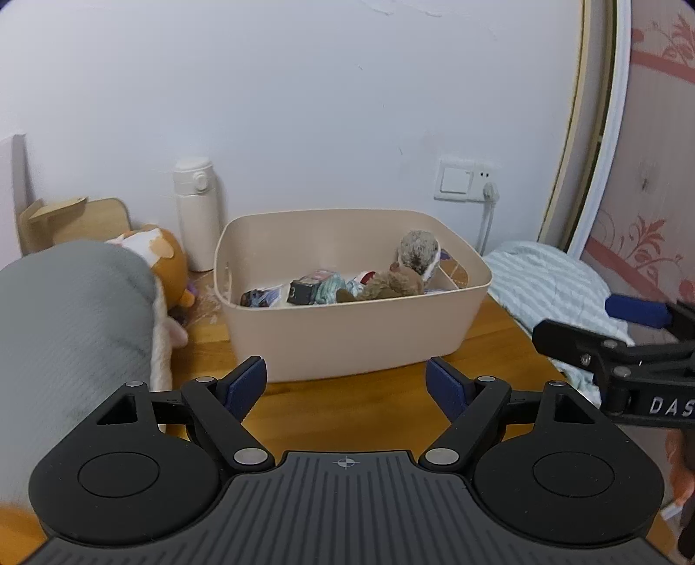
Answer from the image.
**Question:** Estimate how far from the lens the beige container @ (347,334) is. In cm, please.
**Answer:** It's roughly 29.9 centimeters from the lens.

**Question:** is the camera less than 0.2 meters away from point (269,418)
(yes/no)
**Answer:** No

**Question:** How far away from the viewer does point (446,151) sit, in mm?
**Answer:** Maybe 580 millimeters.

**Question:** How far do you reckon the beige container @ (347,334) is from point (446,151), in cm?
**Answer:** That's roughly 46.2 centimeters.

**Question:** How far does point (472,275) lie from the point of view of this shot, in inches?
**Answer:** I'd say 14.8 inches.

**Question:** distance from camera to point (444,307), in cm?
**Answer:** Close to 31.3 centimeters.

